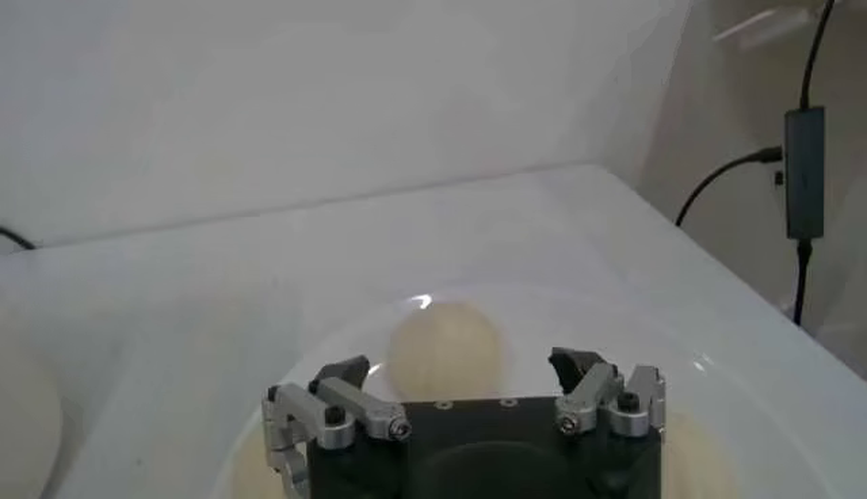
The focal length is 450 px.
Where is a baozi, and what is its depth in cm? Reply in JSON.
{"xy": [447, 346], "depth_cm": 34.9}
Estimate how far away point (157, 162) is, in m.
0.529
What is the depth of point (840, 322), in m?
0.587
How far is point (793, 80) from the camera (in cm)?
55.3
